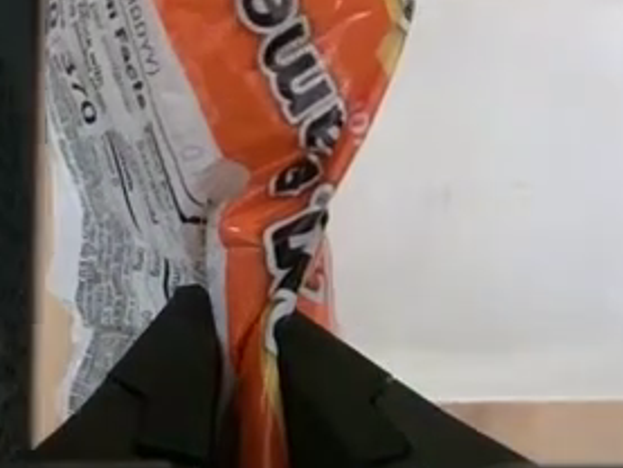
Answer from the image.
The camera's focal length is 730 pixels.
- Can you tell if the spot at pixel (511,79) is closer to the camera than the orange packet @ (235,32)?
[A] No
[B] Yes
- A
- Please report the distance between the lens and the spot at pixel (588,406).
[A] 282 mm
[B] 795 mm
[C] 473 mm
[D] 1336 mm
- A
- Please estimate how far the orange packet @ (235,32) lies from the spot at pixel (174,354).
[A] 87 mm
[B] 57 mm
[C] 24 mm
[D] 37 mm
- D
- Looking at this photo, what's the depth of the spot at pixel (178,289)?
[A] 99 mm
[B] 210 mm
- A
